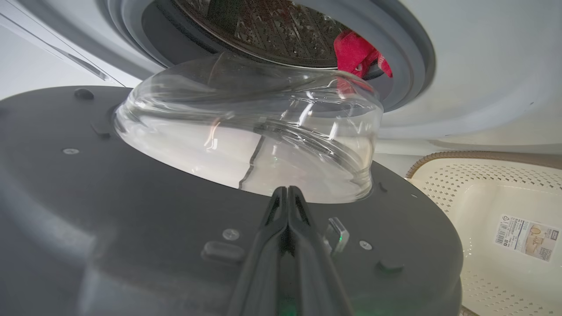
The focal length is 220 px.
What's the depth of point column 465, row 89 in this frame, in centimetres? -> ~19 cm
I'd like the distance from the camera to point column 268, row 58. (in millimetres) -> ~389 mm
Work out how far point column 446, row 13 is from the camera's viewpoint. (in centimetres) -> ~11 cm
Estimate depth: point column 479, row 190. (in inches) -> ~17 in
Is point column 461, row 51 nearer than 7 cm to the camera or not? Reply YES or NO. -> NO
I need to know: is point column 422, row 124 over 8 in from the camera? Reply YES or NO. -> YES
